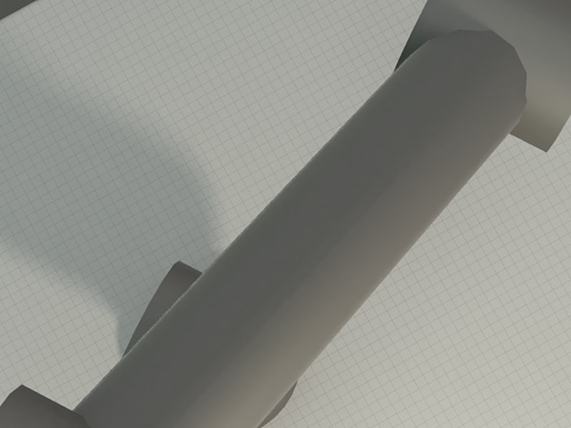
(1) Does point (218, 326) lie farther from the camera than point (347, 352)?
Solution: no
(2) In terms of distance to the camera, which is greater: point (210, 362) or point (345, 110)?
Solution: point (345, 110)
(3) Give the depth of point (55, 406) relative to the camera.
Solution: about 0.81 m
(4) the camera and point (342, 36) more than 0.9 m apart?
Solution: yes
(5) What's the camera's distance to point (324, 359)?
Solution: about 1.36 m
